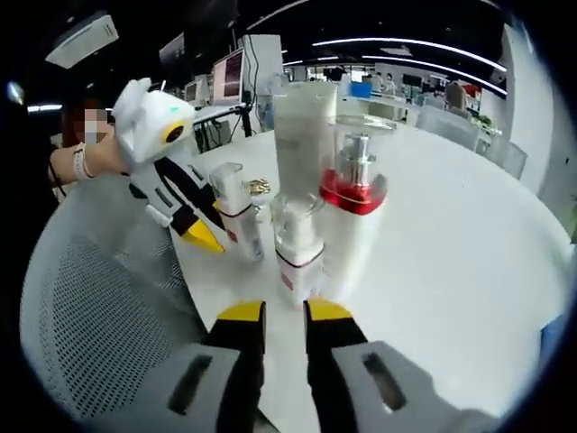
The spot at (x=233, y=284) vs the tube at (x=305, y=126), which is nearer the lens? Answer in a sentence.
Of the two, the spot at (x=233, y=284) and the tube at (x=305, y=126), the one nearest the camera is the tube at (x=305, y=126).
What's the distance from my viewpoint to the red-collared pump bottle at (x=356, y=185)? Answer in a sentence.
The distance from the camera to the red-collared pump bottle at (x=356, y=185) is 10.0 centimeters.
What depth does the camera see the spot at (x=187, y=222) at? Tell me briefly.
The spot at (x=187, y=222) sits 17.5 centimeters from the camera.
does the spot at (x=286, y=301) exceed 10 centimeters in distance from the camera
Yes
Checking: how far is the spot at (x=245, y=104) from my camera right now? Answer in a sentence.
The range from the camera to the spot at (x=245, y=104) is 62.2 centimeters.
